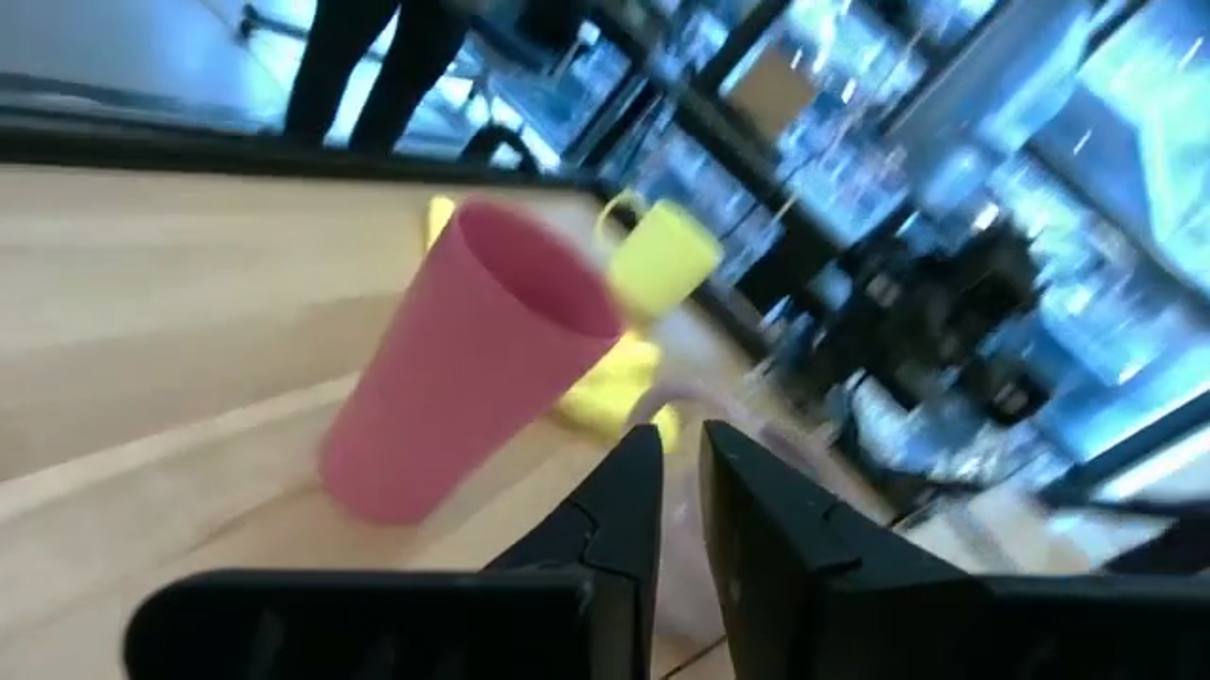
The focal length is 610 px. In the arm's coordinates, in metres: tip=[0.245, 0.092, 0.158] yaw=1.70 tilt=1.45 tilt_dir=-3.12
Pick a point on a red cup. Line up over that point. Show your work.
Red cup: at (466, 359)
Where the gripper would land: below the image
Gap right in the image ≈ -0.021 m
Gap up in the image ≈ 0.094 m
Image right, in the arm's axes = (cos(yaw), sin(yaw)) = (cos(1.70), sin(1.70)) = (-0.129, 0.992)
Image up, in the arm's axes = (-sin(yaw), cos(yaw)) = (-0.992, -0.129)
Move = gap right × image right + gap up × image up = -0.021 × (-0.129, 0.992) + 0.094 × (-0.992, -0.129) = (-0.091, -0.033) m
Goal = tip + move = (0.245, 0.092) + (-0.091, -0.033) = (0.154, 0.059) m
Distance to move = √((-0.091)² + (-0.033)²) = 0.097 m
Lined up to begin with (within 0.02 m)? 0.097 ≥ 0.02, so no
